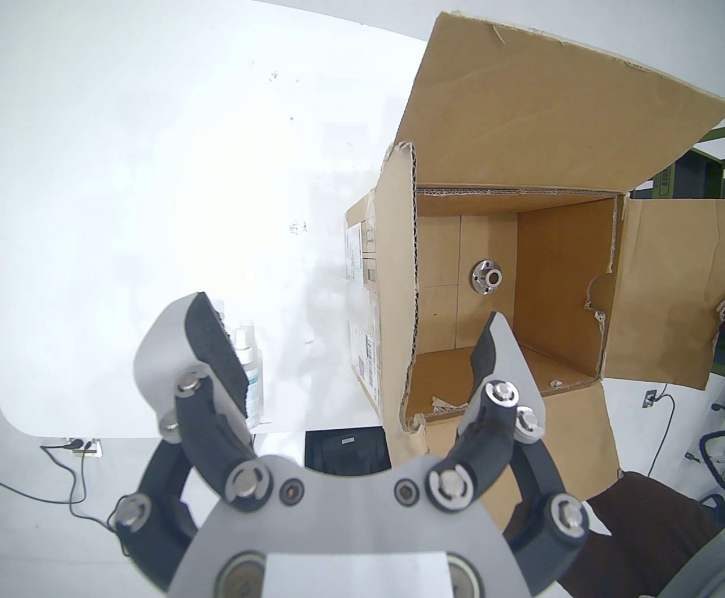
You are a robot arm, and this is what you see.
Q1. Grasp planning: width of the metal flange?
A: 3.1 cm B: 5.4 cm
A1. B: 5.4 cm

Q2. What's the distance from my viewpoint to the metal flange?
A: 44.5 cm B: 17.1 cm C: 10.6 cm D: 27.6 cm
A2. A: 44.5 cm

